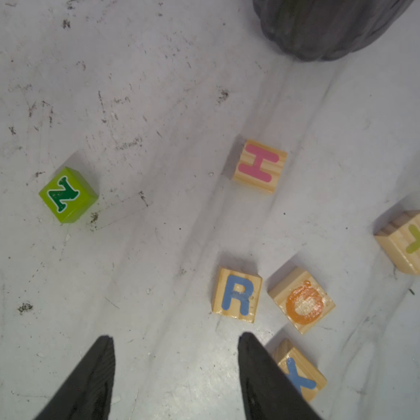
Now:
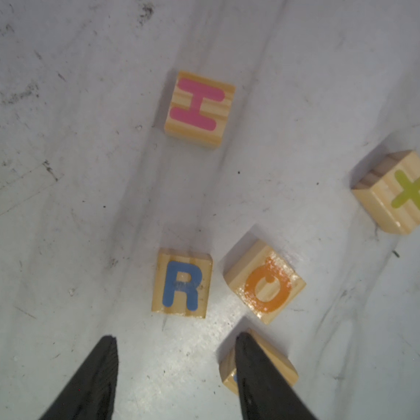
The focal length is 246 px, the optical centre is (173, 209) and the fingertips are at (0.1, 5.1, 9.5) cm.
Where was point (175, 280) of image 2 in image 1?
[232, 289]
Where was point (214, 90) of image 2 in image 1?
[272, 154]
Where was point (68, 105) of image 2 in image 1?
[161, 154]
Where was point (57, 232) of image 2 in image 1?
[142, 244]
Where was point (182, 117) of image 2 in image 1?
[247, 171]
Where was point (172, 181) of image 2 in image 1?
[233, 215]
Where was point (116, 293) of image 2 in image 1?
[182, 296]
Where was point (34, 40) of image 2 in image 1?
[143, 108]
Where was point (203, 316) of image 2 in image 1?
[252, 321]
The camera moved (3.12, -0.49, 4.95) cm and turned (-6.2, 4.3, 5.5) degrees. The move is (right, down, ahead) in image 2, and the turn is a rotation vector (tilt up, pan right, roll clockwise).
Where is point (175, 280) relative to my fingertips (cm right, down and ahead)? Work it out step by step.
Same point in image 1: (232, 289)
Lens distortion: small
Without the rotation = (232, 289) rotated by (6.2, -4.3, -5.5) degrees = (217, 255)
Parallax in x = 217 - 175 = 42 px
Pixels from centre = 217 - 173 = 44 px
Depth = (focal length · move right - pixels from centre · move ahead) / parallax = (246 · 3.12 - 44 · 4.95) / 42 = (767.52 - 217.8) / 42 = 549.72 / 42 = 13.1 cm
Right of the camera ≈ 0.1 cm
Down from the camera ≈ 3.5 cm
Offset = (right, down, depth) - fingertips = (0.1, 3.5, 13.1) - (0.1, 5.1, 9.5) = (0.0, -1.6, 3.6) cm
Between the fingers? no
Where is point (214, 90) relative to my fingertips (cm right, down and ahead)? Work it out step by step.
Same point in image 1: (272, 154)
Lens distortion: small
Without the rotation = (272, 154) rotated by (6.2, -4.3, -5.5) degrees = (247, 119)
Parallax in x = 247 - 214 = 33 px
Pixels from centre = 247 - 173 = 74 px
Depth = (focal length · move right - pixels from centre · move ahead) / parallax = (246 · 3.12 - 74 · 4.95) / 33 = (767.52 - 366.3) / 33 = 401.22 / 33 = 12.2 cm
Right of the camera ≈ 2.1 cm
Down from the camera ≈ -5.5 cm
Offset = (right, down, depth) - fingertips = (2.1, -5.5, 12.2) - (0.1, 5.1, 9.5) = (2.0, -10.6, 2.7) cm
Between the fingers? no
